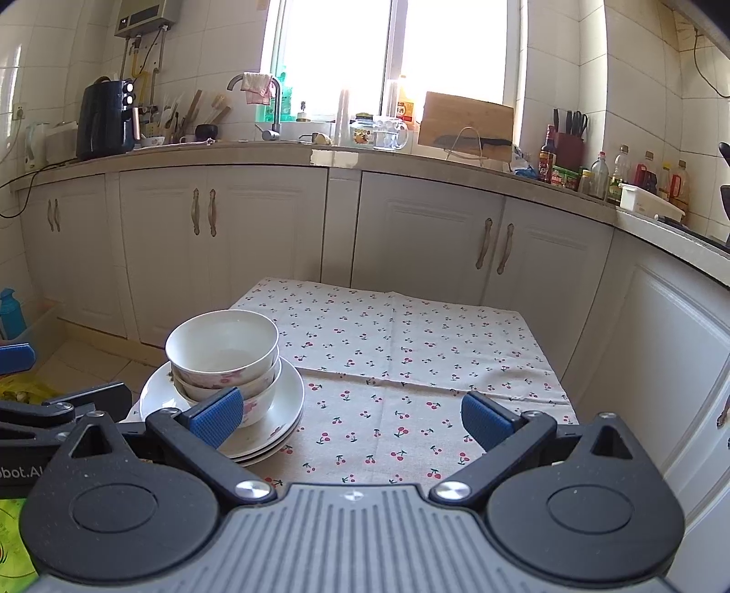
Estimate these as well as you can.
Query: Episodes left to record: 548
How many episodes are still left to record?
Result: 548 episodes
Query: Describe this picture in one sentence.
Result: A dark gripper with blue pads faces a table with a patterned cloth and a stack of white bowls on plates, in a kitchen with white cabinets.
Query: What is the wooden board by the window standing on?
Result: The countertop
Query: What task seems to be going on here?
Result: The robot seems to be stacking or moving bowls and plates on the table.
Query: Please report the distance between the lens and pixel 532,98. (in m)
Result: It's roughly 1.018 m from the lens.
